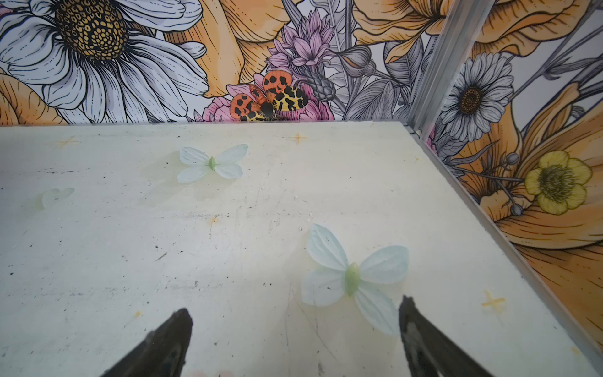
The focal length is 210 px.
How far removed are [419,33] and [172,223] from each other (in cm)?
45.1

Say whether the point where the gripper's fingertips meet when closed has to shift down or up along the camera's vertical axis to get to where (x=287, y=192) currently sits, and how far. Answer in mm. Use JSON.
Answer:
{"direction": "up", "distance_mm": 56}

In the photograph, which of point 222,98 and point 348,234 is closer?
point 348,234

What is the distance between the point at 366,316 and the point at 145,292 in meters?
0.193

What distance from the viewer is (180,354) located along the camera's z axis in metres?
0.083

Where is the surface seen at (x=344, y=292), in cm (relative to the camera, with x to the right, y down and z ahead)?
(4.3, 8.0, 18.9)

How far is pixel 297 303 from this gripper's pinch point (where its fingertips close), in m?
0.095

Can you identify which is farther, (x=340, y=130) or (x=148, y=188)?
(x=340, y=130)

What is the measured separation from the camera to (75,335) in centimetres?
16.6

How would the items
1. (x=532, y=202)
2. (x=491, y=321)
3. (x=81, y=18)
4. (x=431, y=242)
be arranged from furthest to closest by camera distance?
(x=81, y=18) > (x=532, y=202) > (x=431, y=242) > (x=491, y=321)

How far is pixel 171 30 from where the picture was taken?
0.322 m

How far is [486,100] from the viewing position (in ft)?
0.987

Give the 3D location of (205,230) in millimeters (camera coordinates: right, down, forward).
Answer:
(-99, 34, 232)

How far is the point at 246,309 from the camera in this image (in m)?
0.180

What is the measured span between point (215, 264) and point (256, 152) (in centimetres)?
17.8

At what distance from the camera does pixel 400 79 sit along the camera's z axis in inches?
15.25

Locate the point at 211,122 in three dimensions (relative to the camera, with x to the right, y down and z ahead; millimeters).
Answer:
(-168, -139, 418)

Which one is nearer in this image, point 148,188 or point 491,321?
point 491,321

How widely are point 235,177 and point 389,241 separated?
20.6cm

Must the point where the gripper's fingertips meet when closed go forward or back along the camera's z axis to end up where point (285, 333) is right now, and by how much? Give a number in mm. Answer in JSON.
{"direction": "forward", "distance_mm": 73}

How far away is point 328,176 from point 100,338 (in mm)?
269

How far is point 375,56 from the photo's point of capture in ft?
1.188

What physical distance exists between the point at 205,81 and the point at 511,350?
0.491 meters

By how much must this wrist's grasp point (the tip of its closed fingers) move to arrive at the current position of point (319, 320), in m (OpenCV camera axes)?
(0.021, 0.044, 0.080)

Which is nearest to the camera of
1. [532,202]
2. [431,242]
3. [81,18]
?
[431,242]

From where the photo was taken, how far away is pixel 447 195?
271mm

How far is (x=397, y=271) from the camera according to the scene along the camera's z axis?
20.3 cm
